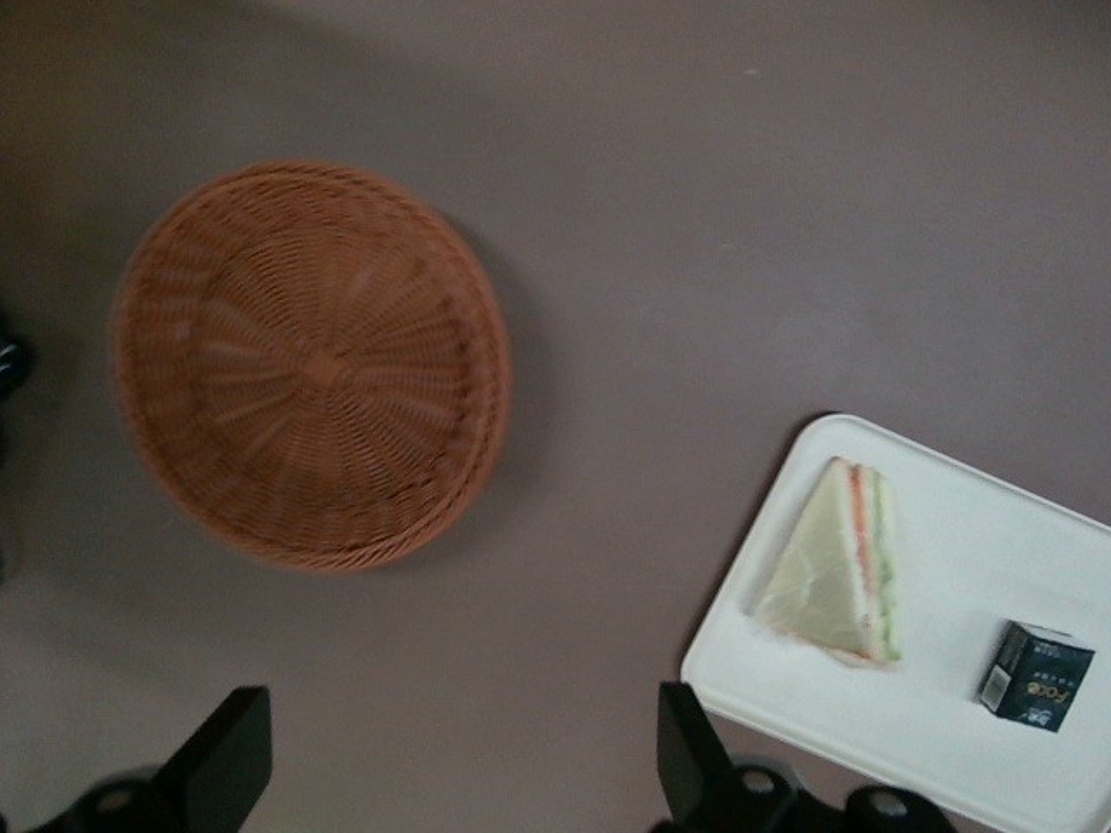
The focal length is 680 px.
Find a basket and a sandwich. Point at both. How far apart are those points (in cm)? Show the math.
Basket: pixel (308, 361), depth ≈ 51.5 cm
Sandwich: pixel (837, 566), depth ≈ 52.8 cm
Offset in the image plane ≈ 44.1 cm
Depth offset = 52.8 − 51.5 = 1.3 cm
Straight-line distance = √(offset in the image plane² + depth offset²) = √(44.1² + 1.3²) = 44.1 cm
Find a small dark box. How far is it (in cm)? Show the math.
Position in the image: (1038, 675)
Opposite edges: (1015, 720), (1051, 638)
Apparent span = √((1051 − 1015)² + (720 − 638)²) = 90 px
True span ≈ 7.0 cm
Distance from the camera = focal length × true span / apparent span = 680 × 7.0 / 90 = 52.9 cm
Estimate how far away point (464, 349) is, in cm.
49.4
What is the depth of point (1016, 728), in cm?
54.5
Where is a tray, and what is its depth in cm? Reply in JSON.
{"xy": [1042, 774], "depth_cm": 55.1}
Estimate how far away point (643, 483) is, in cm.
52.8
